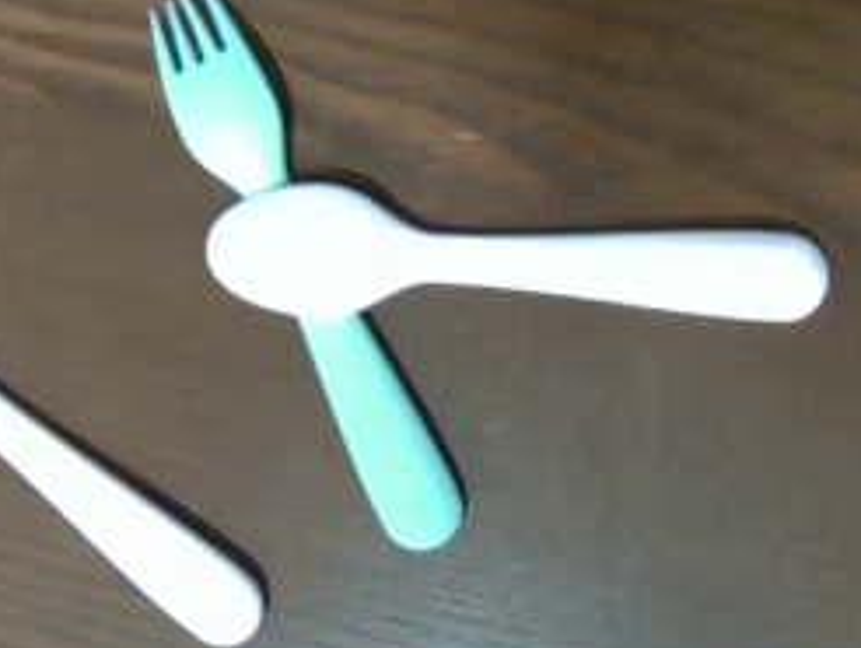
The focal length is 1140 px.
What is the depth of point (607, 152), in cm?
29.4
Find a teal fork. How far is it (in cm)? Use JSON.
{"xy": [225, 103], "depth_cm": 29.1}
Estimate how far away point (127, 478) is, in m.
0.308
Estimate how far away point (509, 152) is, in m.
0.296
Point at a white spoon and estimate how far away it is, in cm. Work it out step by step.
Position in the image: (309, 246)
Endpoints: (208, 249), (820, 254)
Size in pixels = √((820 - 208)² + (254 - 249)²) = 612 px
Actual size ≈ 15.8 cm
Distance = focal length × actual size / size in pixels = 1140 × 15.8 / 612 = 29.4 cm
